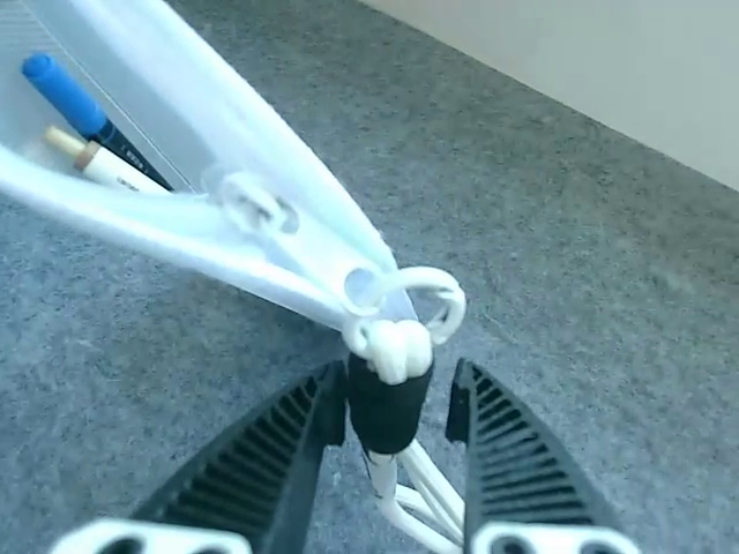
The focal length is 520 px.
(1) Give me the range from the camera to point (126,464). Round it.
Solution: approximately 22 cm
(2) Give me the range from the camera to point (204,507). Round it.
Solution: approximately 8 cm
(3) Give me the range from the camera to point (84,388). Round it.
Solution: approximately 24 cm
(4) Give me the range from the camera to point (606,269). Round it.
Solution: approximately 32 cm
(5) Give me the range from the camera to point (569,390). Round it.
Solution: approximately 26 cm
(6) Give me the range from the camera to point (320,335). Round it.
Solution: approximately 27 cm
